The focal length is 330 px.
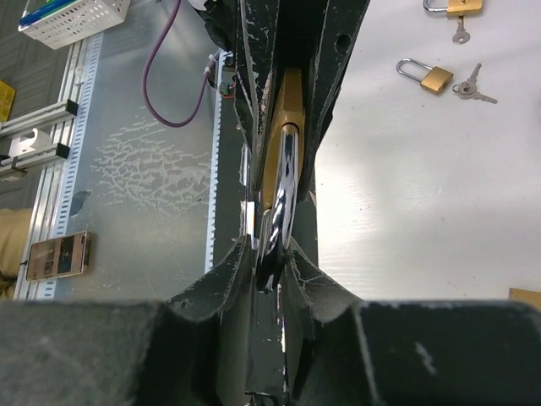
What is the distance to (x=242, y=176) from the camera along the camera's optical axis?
0.503 meters

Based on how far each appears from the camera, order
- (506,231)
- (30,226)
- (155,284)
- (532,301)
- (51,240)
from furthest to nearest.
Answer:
(30,226), (51,240), (155,284), (506,231), (532,301)

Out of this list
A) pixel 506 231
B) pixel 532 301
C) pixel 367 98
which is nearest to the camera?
pixel 532 301

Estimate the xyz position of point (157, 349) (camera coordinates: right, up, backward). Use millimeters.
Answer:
(-11, -14, -32)

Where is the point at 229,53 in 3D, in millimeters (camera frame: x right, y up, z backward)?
(-73, 269, -589)

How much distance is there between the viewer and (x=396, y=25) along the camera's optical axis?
0.469 metres

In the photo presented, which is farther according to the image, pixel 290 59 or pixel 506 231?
pixel 506 231

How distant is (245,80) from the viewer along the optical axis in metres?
0.200

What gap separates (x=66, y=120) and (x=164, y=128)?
12.28 inches

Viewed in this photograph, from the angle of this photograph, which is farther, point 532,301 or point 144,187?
point 144,187

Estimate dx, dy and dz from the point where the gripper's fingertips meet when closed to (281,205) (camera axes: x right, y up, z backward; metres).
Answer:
(0.006, 0.016, 0.027)

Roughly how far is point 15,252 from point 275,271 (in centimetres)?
83.6

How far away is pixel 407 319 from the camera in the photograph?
3.4 cm

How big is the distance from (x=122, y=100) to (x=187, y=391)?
0.746 metres

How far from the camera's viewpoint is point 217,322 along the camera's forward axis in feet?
0.146

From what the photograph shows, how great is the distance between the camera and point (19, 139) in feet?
2.631

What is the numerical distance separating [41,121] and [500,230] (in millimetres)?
909

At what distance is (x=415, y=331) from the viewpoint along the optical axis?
0.033m

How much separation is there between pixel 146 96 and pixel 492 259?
2.049 ft

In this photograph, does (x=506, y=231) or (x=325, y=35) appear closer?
(x=325, y=35)

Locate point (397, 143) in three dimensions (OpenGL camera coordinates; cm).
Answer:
(16.4, 7.8, -42.4)

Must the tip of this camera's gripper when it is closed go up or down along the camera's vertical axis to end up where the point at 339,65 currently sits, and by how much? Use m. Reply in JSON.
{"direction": "up", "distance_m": 0.085}

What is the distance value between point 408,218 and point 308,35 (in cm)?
28.9

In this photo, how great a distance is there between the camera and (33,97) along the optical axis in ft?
8.139

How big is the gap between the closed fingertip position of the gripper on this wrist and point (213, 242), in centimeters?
35.7

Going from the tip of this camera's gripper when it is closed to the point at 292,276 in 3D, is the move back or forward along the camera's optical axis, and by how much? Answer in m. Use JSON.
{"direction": "back", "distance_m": 0.052}

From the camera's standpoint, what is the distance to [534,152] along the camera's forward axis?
1.175 ft
